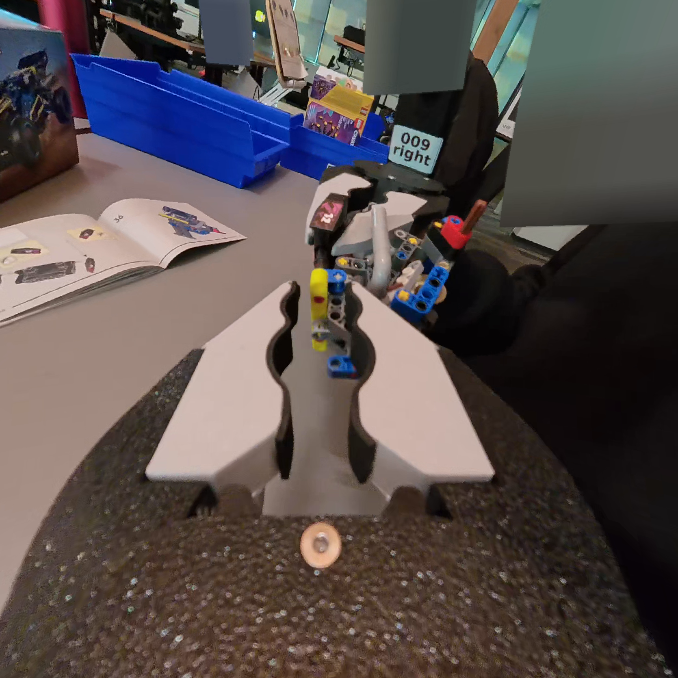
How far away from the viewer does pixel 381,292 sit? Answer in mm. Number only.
151
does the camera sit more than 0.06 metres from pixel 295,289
yep
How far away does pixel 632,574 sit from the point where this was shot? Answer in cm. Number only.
19.7
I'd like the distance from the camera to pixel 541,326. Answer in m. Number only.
0.303
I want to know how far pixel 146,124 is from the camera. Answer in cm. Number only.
47.7
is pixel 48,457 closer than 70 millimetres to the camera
nope
